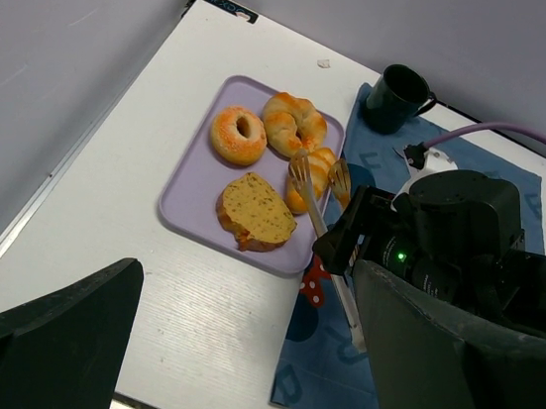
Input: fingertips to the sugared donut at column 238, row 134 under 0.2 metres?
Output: Nope
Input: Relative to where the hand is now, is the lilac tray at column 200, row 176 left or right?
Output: Left
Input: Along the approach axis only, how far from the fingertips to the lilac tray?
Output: 0.321 metres
